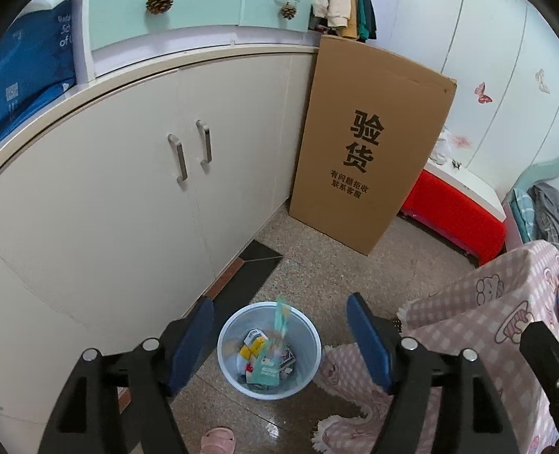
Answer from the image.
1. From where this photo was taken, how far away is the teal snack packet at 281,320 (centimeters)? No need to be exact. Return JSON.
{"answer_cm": 59}
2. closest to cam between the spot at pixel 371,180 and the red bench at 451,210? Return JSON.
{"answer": "spot at pixel 371,180"}
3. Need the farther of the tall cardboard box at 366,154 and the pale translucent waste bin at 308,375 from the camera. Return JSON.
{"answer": "tall cardboard box"}
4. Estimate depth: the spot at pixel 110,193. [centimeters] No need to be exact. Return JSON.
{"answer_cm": 28}
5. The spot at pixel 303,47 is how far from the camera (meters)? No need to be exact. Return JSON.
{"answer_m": 0.52}
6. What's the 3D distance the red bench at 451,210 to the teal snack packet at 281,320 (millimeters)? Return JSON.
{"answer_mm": 1028}
